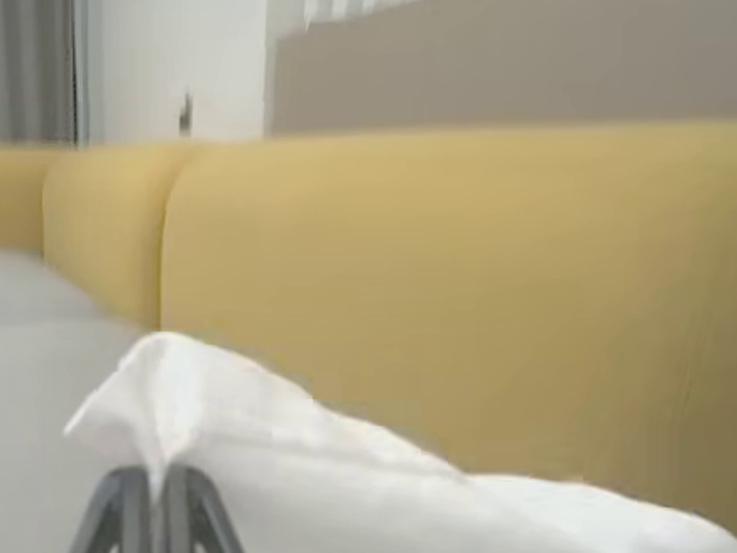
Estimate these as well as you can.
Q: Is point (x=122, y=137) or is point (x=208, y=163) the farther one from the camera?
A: point (x=122, y=137)
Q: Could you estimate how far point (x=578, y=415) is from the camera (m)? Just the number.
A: 0.66
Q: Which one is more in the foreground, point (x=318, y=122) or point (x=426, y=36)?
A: point (x=426, y=36)
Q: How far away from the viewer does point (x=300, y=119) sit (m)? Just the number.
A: 1.76
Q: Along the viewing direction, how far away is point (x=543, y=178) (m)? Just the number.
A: 0.75
